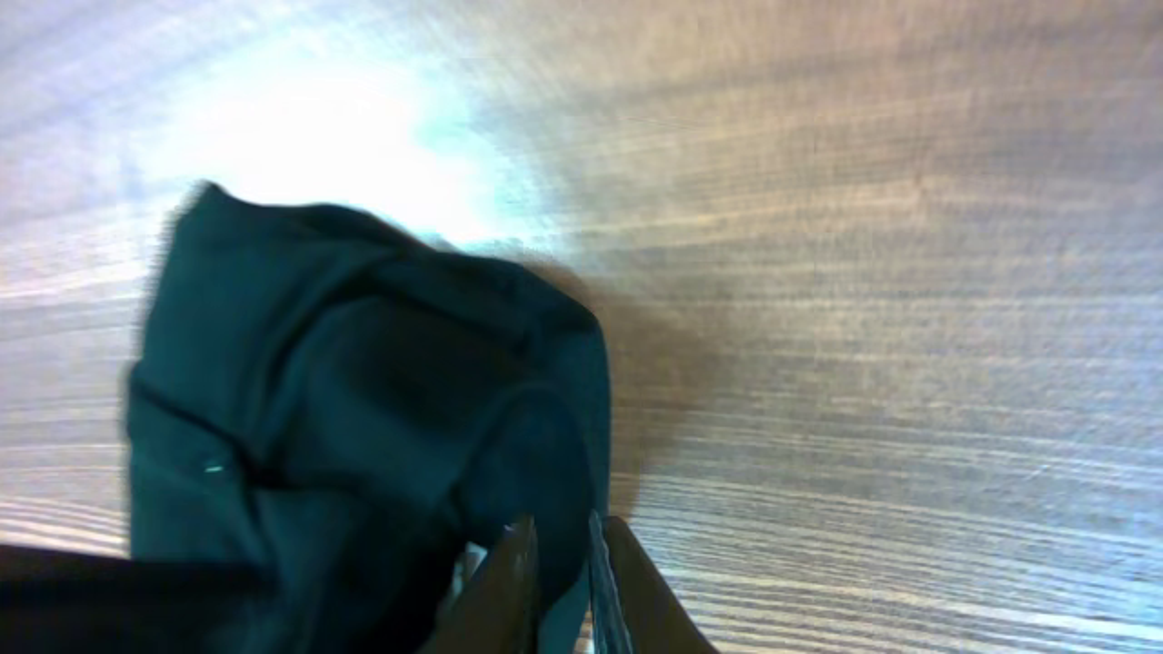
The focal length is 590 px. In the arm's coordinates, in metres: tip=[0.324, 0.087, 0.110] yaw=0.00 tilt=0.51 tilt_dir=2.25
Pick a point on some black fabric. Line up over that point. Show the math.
Black fabric: pixel (369, 409)
Where the gripper would land: (691, 411)
Gap right in the picture ≈ -0.105 m
Gap up in the picture ≈ 0.001 m
Picture right, in the arm's axes = (cos(yaw), sin(yaw)) = (cos(0.00), sin(0.00)) = (1.000, 0.000)
Picture up, in the arm's axes = (-sin(yaw), cos(yaw)) = (0.000, 1.000)
Move = gap right · picture right + gap up · picture up = -0.105 · (1.000, 0.000) + 0.001 · (0.000, 1.000) = (-0.105, 0.001) m
Target = tip + move = (0.324, 0.087) + (-0.105, 0.001) = (0.219, 0.088) m
Distance to move = √((-0.105)² + 0.001²) = 0.105 m
Already lined up (within 0.02 m)? 0.105 ≥ 0.02, so no
